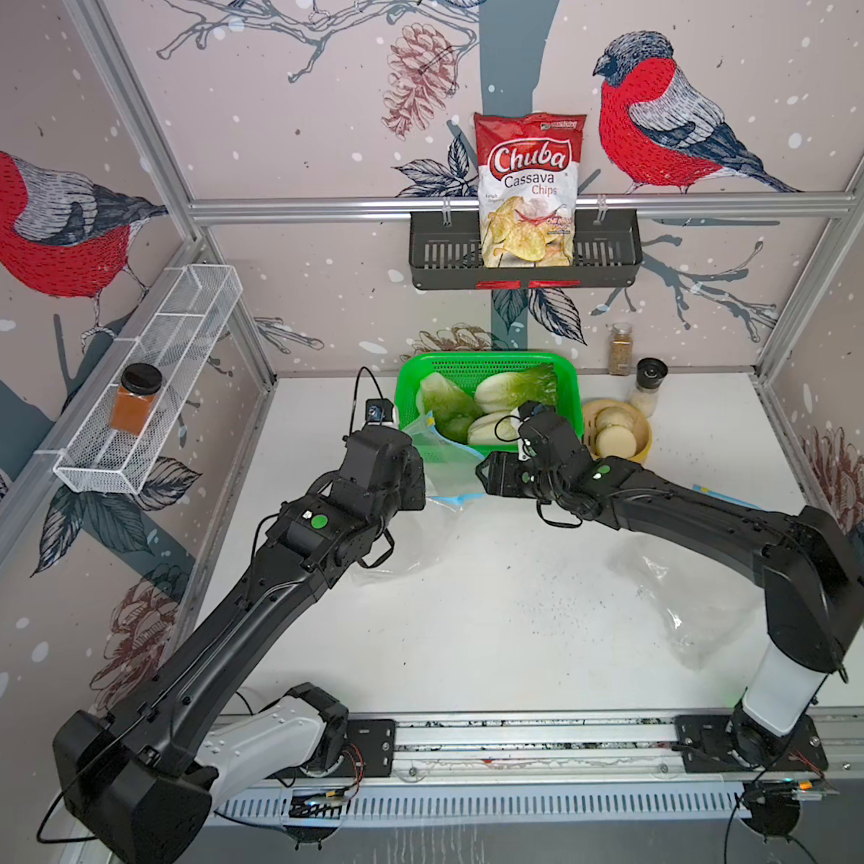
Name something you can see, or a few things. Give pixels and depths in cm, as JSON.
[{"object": "black top pepper grinder", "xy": [651, 371], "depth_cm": 107.9}, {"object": "aluminium base rail", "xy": [549, 768], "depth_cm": 73.6}, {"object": "orange spice jar black lid", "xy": [140, 382], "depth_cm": 67.3}, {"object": "red cassava chips bag", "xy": [528, 161], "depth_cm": 86.4}, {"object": "glass spice shaker", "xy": [621, 338], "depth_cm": 120.4}]
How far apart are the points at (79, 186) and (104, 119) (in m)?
0.14
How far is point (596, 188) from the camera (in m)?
0.96
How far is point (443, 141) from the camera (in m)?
0.90
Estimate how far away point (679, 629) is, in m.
0.77
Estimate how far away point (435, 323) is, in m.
1.20
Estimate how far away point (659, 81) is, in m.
0.83
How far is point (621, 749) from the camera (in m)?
0.76
